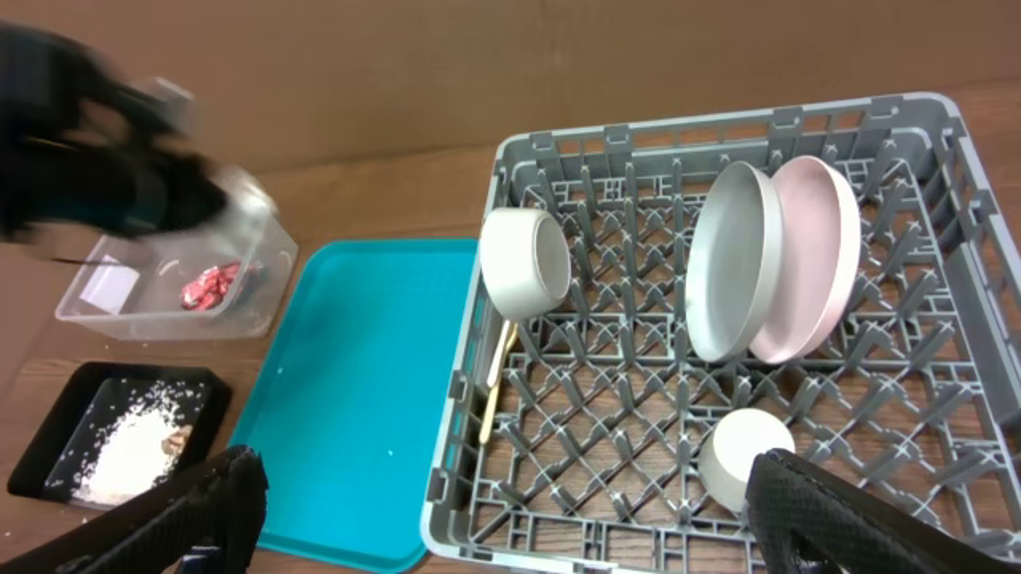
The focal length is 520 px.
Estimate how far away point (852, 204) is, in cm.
38.7
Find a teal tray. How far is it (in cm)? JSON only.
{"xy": [339, 424], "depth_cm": 63.2}
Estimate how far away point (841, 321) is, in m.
0.516
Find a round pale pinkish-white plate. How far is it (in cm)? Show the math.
Location: (814, 188)
Edge pixels: (797, 356), (823, 164)
Size in pixels = sqrt((823 - 797)^2 + (356 - 164)^2) = 194 px
Actual size ≈ 15.8 cm
Distance from the camera = focal length * actual size / size in pixels = 520 * 15.8 / 194 = 42.4 cm
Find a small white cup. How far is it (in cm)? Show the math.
Location: (522, 241)
Edge pixels: (519, 209), (531, 316)
Size in pixels = sqrt((531 - 519)^2 + (316 - 209)^2) = 108 px
Actual size ≈ 10.4 cm
Distance from the camera = focal length * actual size / size in pixels = 520 * 10.4 / 108 = 50.1 cm
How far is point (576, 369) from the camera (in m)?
0.578
